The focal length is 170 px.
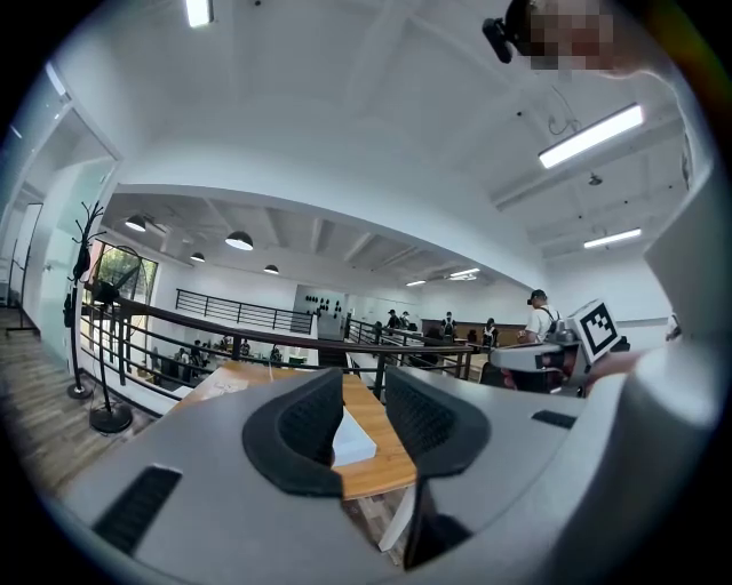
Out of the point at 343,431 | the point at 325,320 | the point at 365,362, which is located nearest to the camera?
the point at 343,431

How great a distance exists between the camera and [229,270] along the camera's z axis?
5961 mm

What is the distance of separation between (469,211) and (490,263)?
843 mm

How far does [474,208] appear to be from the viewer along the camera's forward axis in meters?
2.329

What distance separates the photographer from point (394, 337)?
4.582 m

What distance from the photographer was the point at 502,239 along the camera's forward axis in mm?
2543

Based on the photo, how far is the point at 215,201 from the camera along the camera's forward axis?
3.355 meters

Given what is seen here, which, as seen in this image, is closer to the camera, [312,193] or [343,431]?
[343,431]

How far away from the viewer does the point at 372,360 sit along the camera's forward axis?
4466 millimetres

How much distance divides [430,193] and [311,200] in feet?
4.983

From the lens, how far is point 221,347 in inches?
217.78

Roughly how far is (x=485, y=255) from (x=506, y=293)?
3820mm

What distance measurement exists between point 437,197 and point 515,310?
15.739ft

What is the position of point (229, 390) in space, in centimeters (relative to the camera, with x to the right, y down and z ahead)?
(-64.6, 50.1, 63.1)

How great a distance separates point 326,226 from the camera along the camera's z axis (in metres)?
4.828

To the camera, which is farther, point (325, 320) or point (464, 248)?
point (325, 320)

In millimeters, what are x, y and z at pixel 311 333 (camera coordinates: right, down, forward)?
(-2021, 1815, 6439)

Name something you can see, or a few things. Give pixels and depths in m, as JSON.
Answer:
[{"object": "case", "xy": [350, 437], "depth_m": 0.530}]
